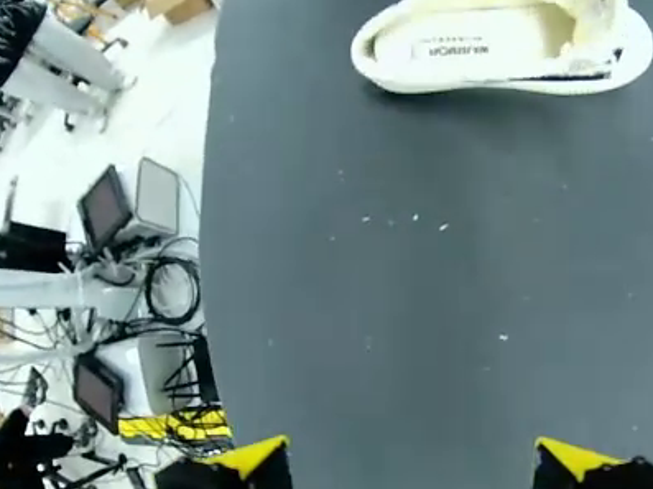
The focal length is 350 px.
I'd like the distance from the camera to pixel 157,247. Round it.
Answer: approx. 1.09 m
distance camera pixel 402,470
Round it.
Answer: approx. 0.23 m
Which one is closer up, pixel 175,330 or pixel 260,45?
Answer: pixel 260,45
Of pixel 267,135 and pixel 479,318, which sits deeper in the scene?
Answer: pixel 267,135
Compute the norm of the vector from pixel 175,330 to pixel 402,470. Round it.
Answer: approx. 0.99 m
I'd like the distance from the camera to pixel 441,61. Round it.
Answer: approx. 0.22 m
